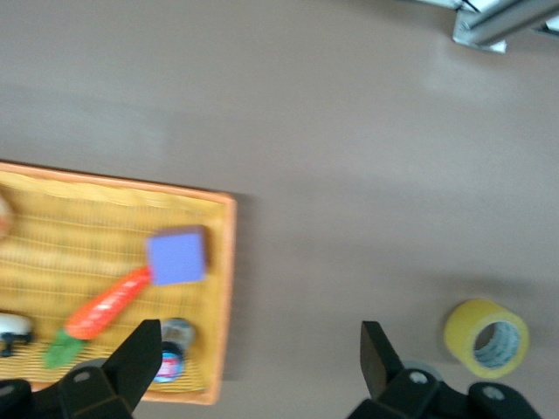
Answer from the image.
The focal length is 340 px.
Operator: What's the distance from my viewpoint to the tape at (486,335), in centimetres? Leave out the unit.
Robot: 56.3
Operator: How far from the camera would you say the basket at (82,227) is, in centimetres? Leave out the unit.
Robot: 45.5
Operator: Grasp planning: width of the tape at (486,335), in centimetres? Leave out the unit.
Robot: 12.4
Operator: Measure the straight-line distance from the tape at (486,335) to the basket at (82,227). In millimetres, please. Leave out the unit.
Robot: 650
